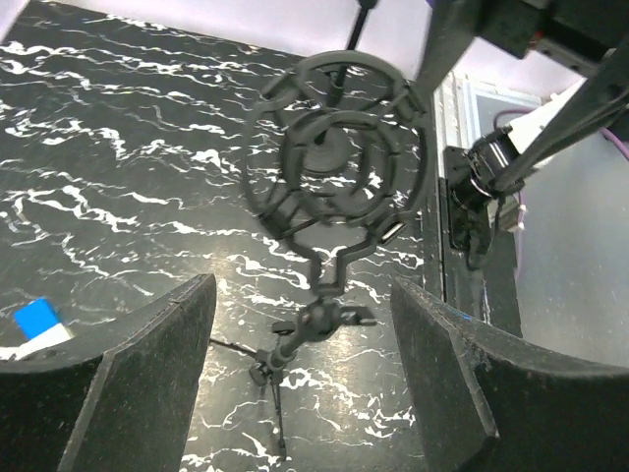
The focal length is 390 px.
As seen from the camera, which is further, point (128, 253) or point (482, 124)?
point (482, 124)

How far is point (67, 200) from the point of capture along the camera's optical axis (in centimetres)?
52.3

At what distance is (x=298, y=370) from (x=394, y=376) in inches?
5.12

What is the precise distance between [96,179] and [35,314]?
0.204 m

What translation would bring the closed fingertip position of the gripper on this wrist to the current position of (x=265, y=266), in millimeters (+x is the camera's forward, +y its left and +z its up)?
(389, 56, -20)

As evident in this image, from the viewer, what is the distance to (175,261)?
51.7cm

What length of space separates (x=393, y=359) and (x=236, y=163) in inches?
14.46

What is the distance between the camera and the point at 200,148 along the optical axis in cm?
59.5

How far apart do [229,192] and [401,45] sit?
1.420ft

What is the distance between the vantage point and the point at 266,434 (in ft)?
1.491

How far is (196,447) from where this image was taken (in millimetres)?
435

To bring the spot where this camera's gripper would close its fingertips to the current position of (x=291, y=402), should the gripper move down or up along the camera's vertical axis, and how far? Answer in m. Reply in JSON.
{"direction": "down", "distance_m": 0.184}

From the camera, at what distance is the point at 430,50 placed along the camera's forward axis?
0.243 m

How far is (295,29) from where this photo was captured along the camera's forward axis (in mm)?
698

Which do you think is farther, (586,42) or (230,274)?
(230,274)

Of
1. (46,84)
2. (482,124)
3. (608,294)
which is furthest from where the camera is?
(482,124)

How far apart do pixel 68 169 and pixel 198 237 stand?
210 mm

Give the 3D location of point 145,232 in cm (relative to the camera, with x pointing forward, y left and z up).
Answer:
(52.5, 22.1, 0.9)

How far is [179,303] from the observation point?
11.0cm

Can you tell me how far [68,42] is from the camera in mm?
630

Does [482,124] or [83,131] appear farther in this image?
[482,124]

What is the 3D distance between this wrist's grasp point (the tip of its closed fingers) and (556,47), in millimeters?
229

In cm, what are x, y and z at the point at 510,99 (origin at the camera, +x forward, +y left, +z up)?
(77.7, -41.4, 28.4)

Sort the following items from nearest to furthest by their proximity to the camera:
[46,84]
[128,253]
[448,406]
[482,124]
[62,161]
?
1. [448,406]
2. [128,253]
3. [62,161]
4. [46,84]
5. [482,124]

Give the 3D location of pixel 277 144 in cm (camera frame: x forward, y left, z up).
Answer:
(62.4, 4.8, 15.4)

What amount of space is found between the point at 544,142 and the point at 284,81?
158 millimetres

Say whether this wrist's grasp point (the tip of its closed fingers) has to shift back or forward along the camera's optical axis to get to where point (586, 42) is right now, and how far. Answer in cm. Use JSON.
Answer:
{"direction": "forward", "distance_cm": 7.4}
